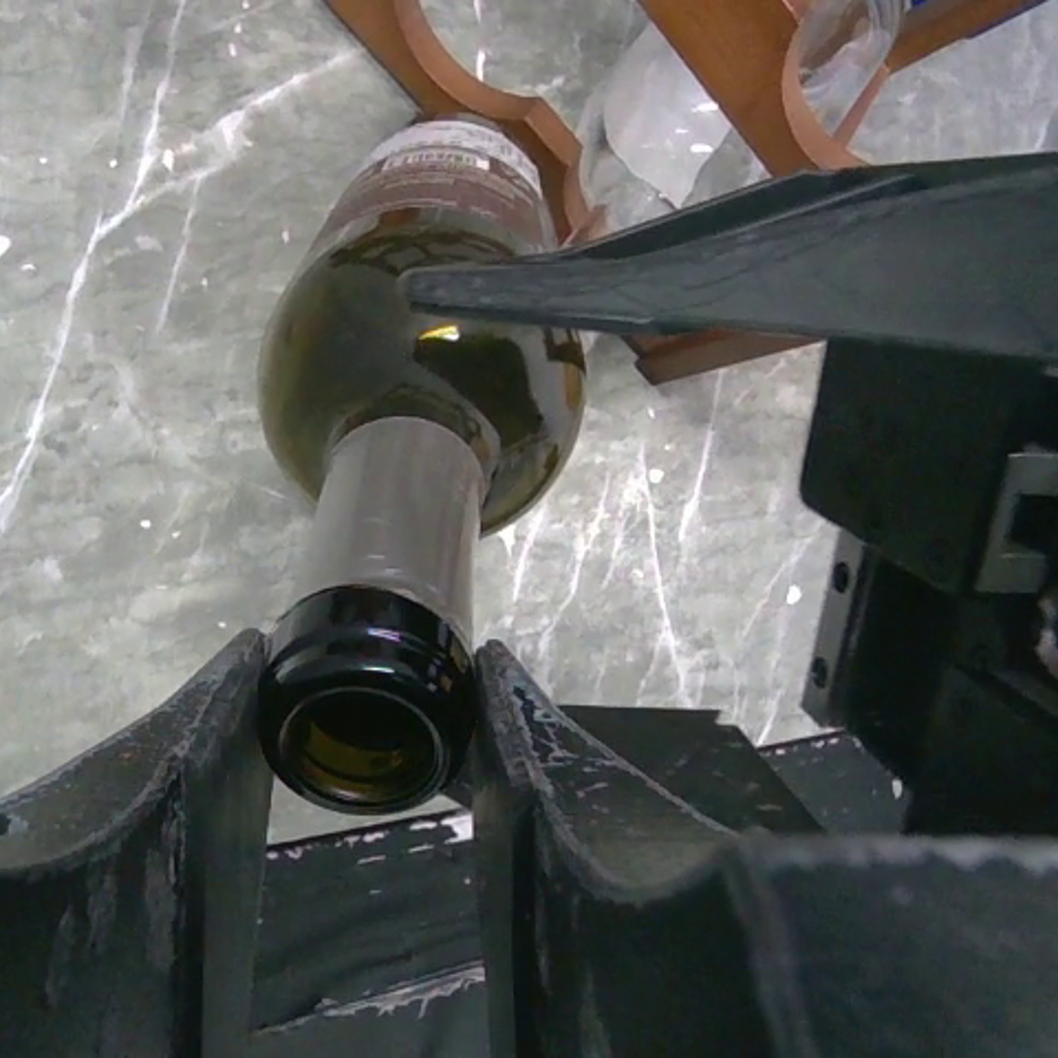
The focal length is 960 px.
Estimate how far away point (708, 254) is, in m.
0.12
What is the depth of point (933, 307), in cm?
10.8
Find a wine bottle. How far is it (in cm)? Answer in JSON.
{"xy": [417, 406], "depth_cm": 17.9}
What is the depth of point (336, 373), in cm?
18.5
